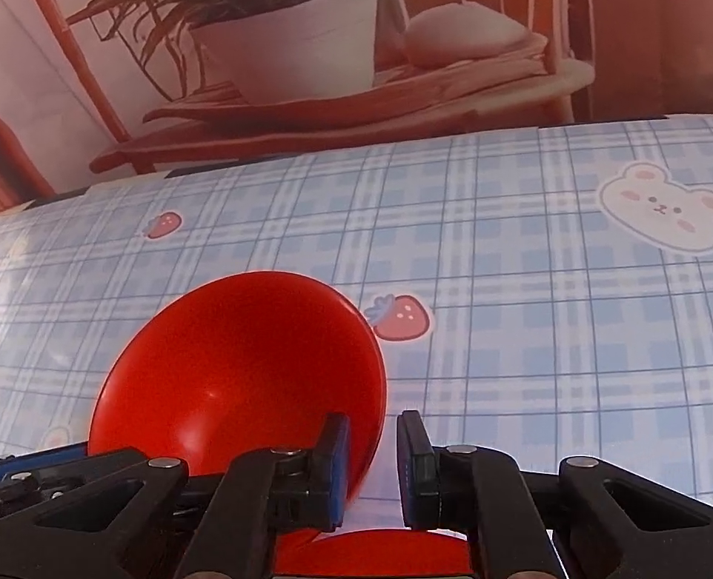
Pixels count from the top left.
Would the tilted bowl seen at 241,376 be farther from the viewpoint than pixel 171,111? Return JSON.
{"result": false}
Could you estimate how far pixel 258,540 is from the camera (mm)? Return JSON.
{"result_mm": 67}
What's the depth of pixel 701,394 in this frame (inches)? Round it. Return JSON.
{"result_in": 7}
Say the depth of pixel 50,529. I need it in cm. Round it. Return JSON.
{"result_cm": 6}
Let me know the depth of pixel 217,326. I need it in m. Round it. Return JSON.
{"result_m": 0.21}
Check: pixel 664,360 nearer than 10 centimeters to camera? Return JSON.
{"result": false}
